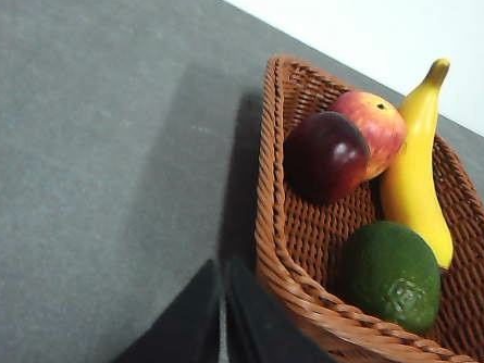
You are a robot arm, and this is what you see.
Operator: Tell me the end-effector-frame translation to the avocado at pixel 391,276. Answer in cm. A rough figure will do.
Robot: right by 9, down by 9 and forward by 12
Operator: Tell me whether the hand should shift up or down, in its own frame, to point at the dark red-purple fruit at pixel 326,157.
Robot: down
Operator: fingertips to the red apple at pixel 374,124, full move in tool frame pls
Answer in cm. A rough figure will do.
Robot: right by 12, down by 4 and forward by 27
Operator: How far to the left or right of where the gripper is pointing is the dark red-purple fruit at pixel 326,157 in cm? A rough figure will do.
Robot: right by 7
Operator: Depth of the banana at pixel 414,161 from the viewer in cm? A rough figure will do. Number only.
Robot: 41
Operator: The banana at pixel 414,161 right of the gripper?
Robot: Yes.
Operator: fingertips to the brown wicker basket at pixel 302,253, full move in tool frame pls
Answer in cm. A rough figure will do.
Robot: right by 5, down by 10 and forward by 18
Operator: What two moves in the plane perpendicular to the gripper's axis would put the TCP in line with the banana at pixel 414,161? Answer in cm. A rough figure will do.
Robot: right by 16 and down by 8
